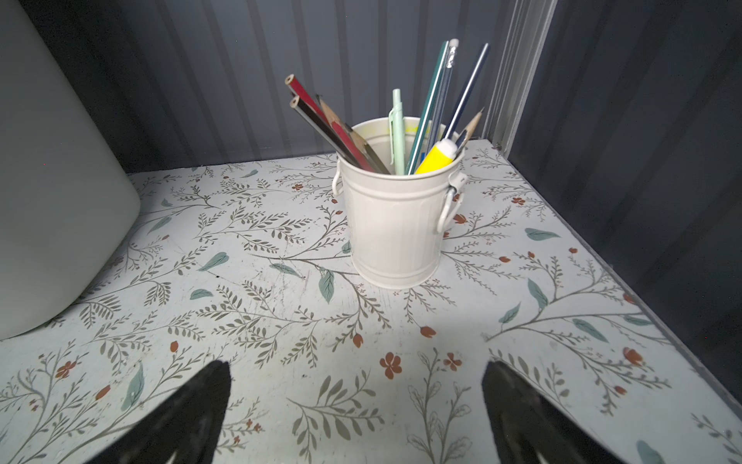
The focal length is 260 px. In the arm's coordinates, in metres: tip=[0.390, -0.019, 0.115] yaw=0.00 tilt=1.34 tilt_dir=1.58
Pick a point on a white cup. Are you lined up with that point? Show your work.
White cup: pixel (395, 229)
Going straight down, the gripper lands at: (364, 450)
Error right in the image ≈ 0.030 m
Error up in the image ≈ 0.108 m
Image right, in the arm's axes = (cos(yaw), sin(yaw)) = (cos(0.00), sin(0.00)) = (1.000, 0.000)
Image up, in the arm's axes = (-sin(yaw), cos(yaw)) = (0.000, 1.000)
Move = error right · image right + error up · image up = 0.030 · (1.000, 0.000) + 0.108 · (0.000, 1.000) = (0.030, 0.108) m
Goal = tip + move = (0.390, -0.019) + (0.030, 0.108) = (0.420, 0.089) m
Distance to move = √(0.030² + 0.108²) = 0.112 m
Lined up (within 0.02 m)? 0.112 ≥ 0.02, so no
